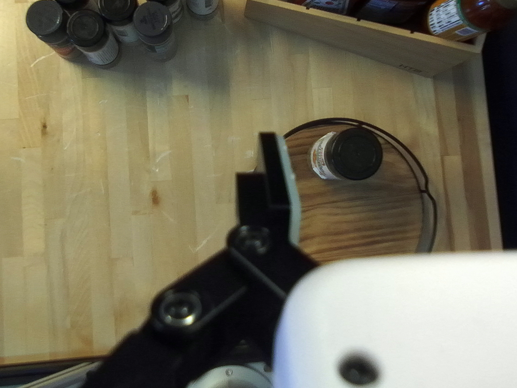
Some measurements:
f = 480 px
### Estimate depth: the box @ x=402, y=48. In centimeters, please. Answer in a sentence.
The box @ x=402, y=48 is at a depth of 59.1 cm.

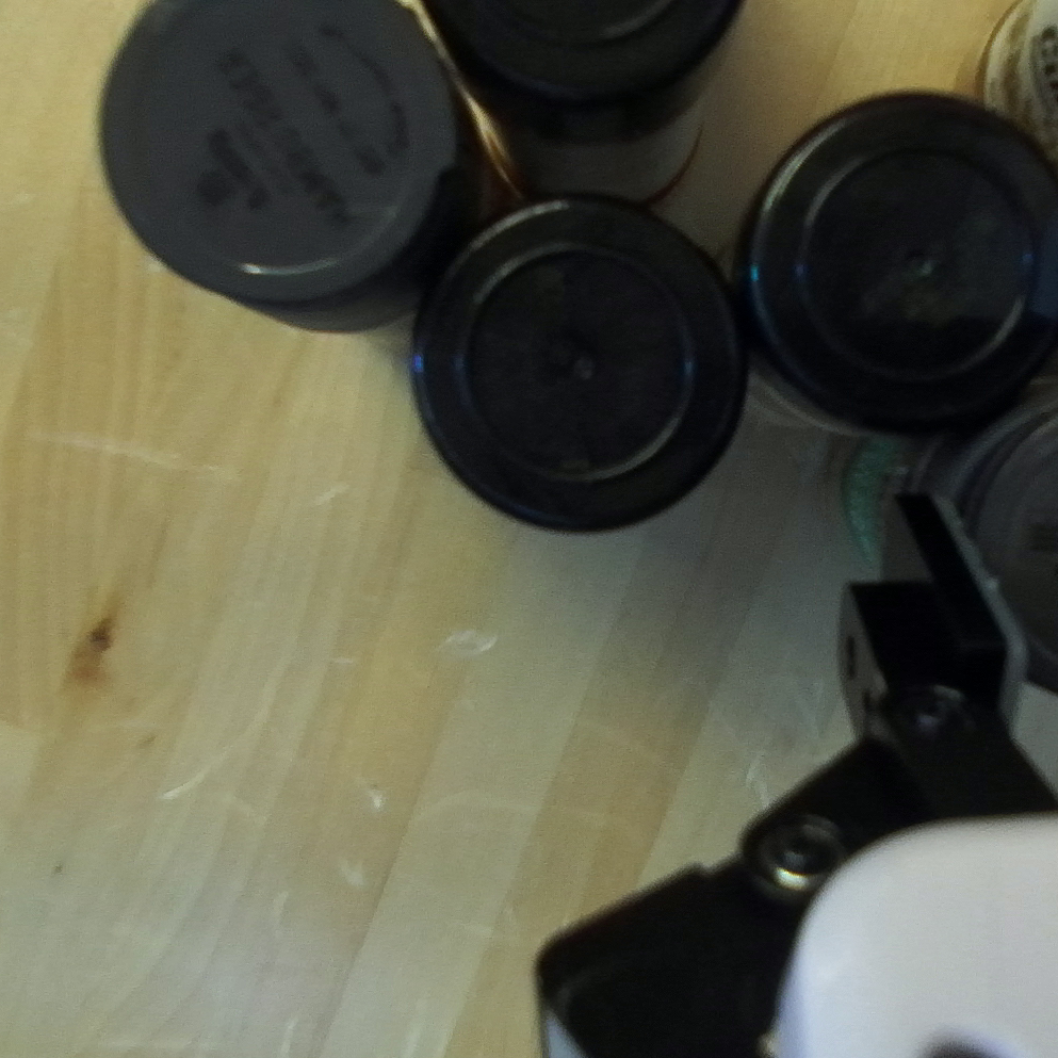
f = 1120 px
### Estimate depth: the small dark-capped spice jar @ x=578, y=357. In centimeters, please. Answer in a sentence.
The small dark-capped spice jar @ x=578, y=357 is at a depth of 14.6 cm.

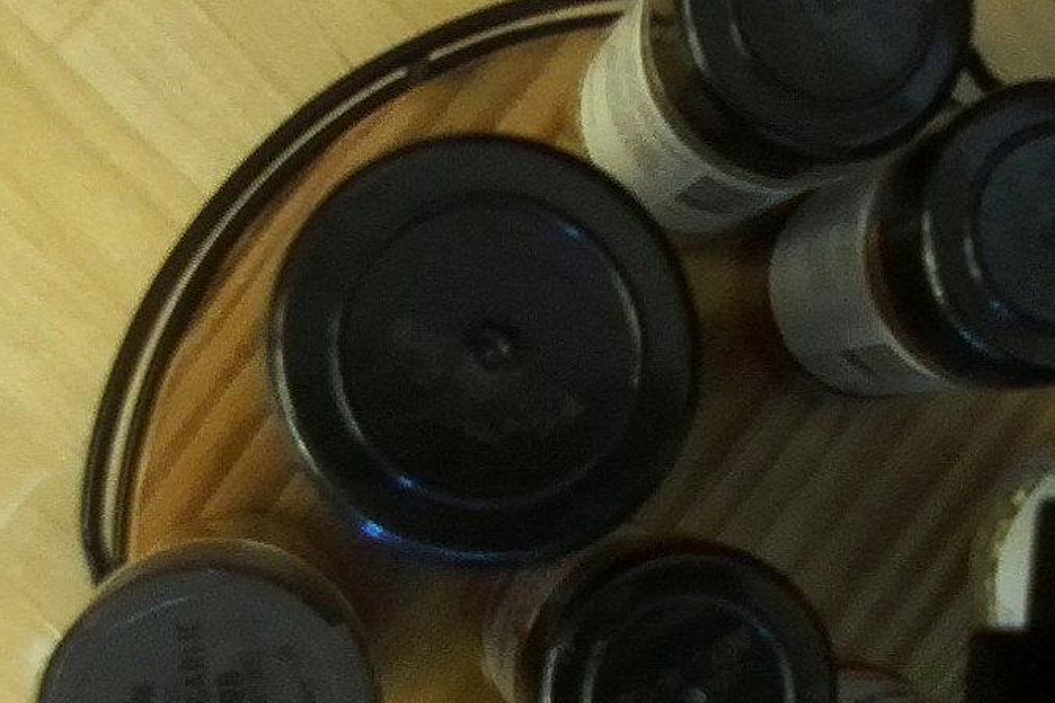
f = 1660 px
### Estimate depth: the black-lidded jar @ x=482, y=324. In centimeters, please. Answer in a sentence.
The black-lidded jar @ x=482, y=324 is at a depth of 20.3 cm.

